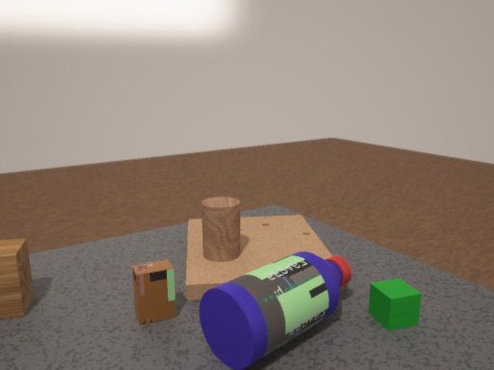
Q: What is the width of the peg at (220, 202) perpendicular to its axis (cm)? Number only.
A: 4
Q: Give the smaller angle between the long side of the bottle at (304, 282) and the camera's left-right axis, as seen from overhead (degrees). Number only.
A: 44
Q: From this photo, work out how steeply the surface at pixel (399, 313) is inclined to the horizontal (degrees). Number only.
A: 90
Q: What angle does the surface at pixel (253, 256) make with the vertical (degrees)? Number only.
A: 90
